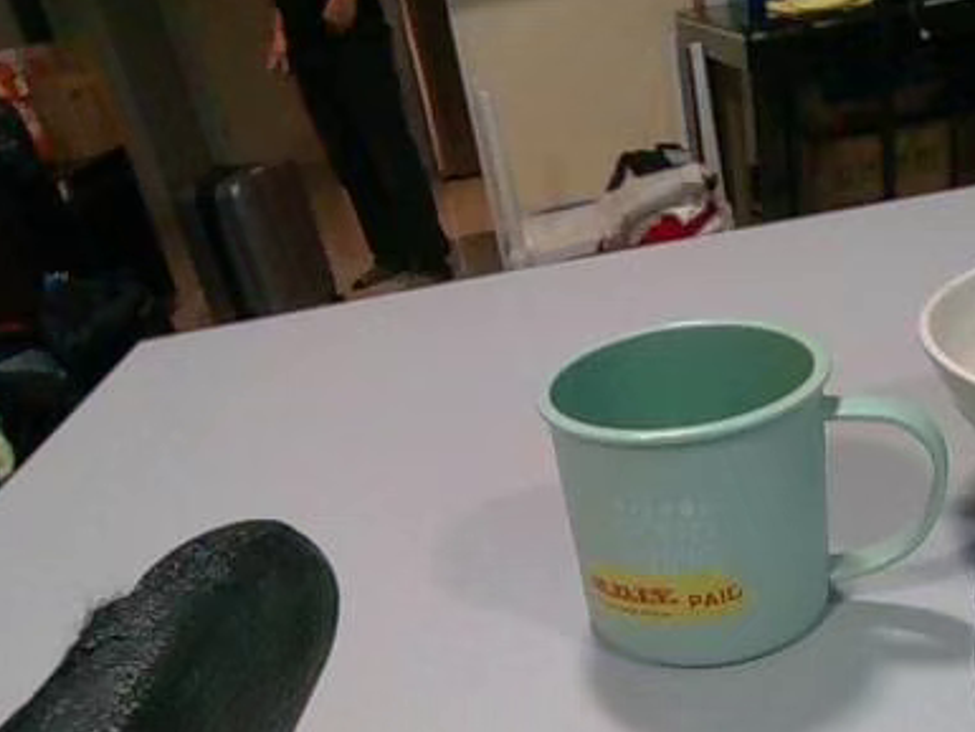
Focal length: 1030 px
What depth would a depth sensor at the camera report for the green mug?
~26.2 cm.
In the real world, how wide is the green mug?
~10.3 cm.
